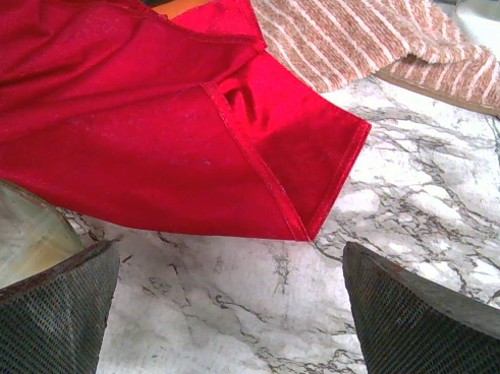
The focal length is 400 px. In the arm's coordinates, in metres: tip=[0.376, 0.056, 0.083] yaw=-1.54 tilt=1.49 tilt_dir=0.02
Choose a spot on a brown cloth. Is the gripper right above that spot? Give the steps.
Brown cloth: at (338, 24)
Going straight down, the gripper lands at: (213, 318)
Offset right in the picture ≈ 0.092 m
Offset up in the picture ≈ 0.217 m
Picture right, in the arm's axes = (cos(yaw), sin(yaw)) = (cos(-1.54), sin(-1.54)) = (0.031, -1.000)
Picture up, in the arm's axes = (-sin(yaw), cos(yaw)) = (1.000, 0.031)
Move = offset right · picture right + offset up · picture up = 0.092 · (0.031, -1.000) + 0.217 · (1.000, 0.031) = (0.220, -0.085) m
Goal = tip + move = (0.376, 0.056) + (0.220, -0.085) = (0.596, -0.029) m
Distance to move = √(0.220² + (-0.085)²) = 0.236 m
Lined up (within 0.02 m)? 0.236 ≥ 0.02, so no
